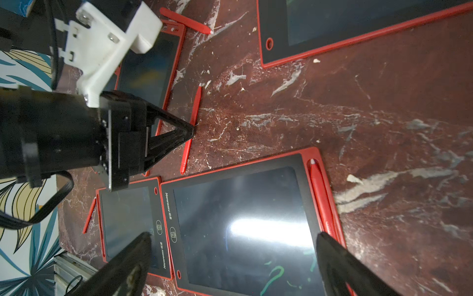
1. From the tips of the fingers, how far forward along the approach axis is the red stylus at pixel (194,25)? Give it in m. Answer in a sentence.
The forward distance from the fingertips along the gripper's pointing direction to the red stylus at pixel (194,25) is 0.197m.
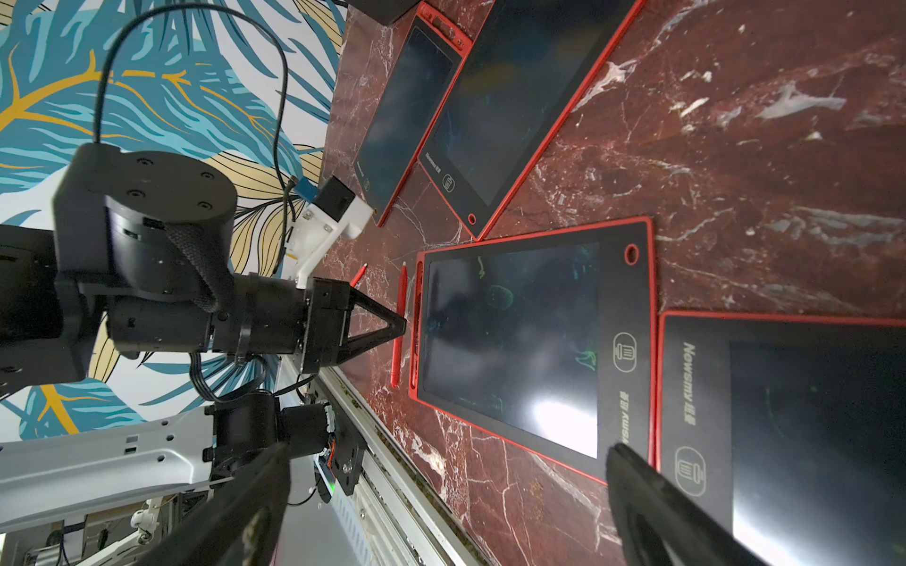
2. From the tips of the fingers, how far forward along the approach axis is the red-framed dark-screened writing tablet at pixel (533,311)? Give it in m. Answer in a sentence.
The forward distance from the fingertips along the gripper's pointing direction to the red-framed dark-screened writing tablet at pixel (533,311) is 0.134m.
